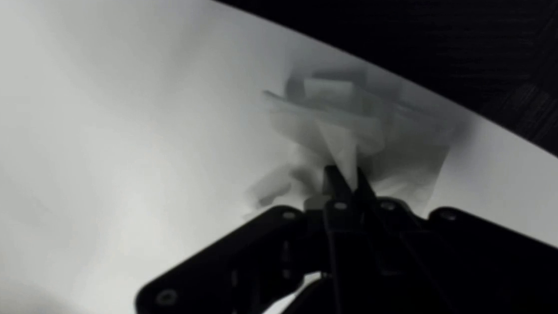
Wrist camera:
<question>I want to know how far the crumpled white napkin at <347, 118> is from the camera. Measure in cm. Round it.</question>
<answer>16</answer>
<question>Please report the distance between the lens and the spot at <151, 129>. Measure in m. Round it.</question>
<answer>0.17</answer>
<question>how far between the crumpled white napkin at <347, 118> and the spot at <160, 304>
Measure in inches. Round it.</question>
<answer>4</answer>
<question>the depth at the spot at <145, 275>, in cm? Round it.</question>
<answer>20</answer>
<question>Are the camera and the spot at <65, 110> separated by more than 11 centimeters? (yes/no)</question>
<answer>yes</answer>
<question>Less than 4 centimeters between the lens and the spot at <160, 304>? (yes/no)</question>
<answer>no</answer>
